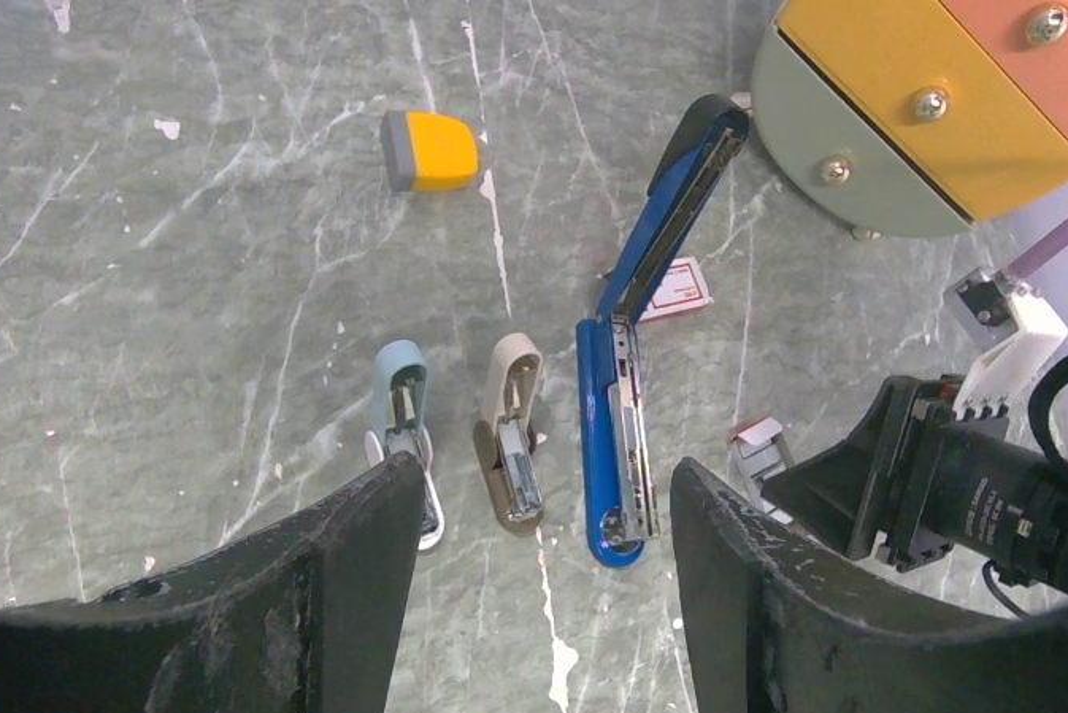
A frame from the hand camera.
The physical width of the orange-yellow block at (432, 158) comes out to 5.6 cm.
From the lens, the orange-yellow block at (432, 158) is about 39.9 cm away.
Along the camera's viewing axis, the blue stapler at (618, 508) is 40.6 cm out.
